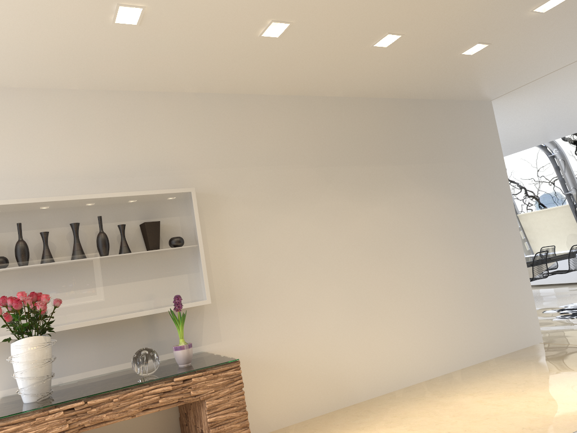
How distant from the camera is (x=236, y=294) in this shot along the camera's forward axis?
415 centimetres

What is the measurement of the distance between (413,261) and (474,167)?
1.49 meters

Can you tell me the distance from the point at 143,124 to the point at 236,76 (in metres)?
0.85

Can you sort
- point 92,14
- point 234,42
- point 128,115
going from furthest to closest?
point 128,115 → point 234,42 → point 92,14

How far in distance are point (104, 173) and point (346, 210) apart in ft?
7.27

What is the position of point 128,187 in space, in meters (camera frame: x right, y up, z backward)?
(-1.25, 0.23, -3.90)

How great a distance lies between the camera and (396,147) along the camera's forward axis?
5243 mm

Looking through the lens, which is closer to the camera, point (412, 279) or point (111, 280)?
point (111, 280)

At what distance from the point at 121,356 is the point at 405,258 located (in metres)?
2.83

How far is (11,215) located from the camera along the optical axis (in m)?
3.35

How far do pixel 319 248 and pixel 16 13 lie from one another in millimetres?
2926

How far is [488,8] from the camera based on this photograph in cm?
363

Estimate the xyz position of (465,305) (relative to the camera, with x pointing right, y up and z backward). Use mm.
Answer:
(1880, -942, -5301)

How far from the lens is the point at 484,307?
5418 millimetres

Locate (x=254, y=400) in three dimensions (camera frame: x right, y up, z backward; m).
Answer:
(-0.27, -1.50, -4.07)

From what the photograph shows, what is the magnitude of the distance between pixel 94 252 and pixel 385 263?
2702 millimetres

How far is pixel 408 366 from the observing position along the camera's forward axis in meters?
4.83

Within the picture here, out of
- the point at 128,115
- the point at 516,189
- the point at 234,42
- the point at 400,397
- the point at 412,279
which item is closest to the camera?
the point at 234,42

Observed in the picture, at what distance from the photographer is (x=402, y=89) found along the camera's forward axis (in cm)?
511

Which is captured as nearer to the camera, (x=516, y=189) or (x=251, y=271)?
(x=251, y=271)

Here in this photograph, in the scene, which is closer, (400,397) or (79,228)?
(79,228)

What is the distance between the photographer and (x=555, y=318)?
7.04 metres

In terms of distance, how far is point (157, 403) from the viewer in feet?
9.83
